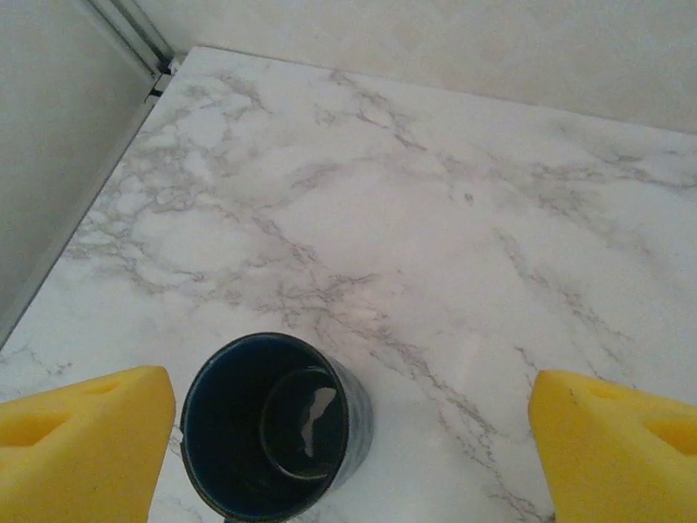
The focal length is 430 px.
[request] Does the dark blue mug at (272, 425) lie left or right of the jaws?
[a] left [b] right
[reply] [a] left
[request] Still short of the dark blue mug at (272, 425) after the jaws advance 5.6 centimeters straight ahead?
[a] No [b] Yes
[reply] [b] Yes
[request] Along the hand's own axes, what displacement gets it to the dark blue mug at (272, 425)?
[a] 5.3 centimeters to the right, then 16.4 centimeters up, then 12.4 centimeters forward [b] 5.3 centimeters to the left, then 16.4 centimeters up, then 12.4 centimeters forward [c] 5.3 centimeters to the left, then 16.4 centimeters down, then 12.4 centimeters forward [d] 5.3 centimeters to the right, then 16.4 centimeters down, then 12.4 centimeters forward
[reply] [c] 5.3 centimeters to the left, then 16.4 centimeters down, then 12.4 centimeters forward
